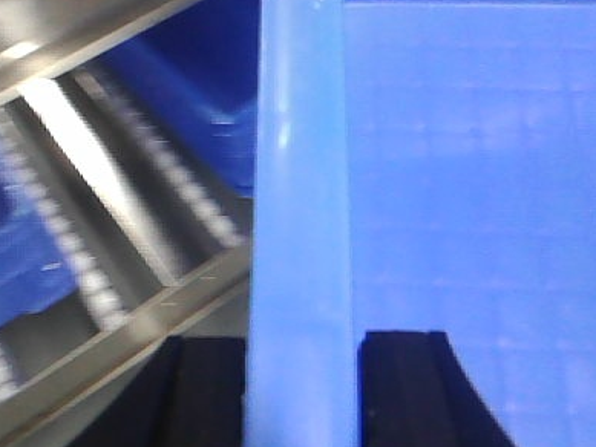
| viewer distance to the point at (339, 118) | 0.12m |
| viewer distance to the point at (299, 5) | 0.12m |
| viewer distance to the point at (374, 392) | 0.10m |
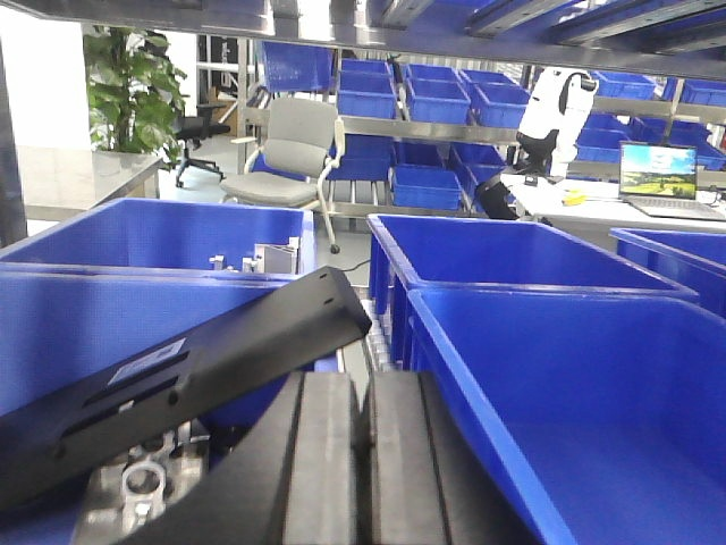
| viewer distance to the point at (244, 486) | 0.08m |
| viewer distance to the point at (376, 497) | 0.08m |
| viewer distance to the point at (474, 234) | 1.03m |
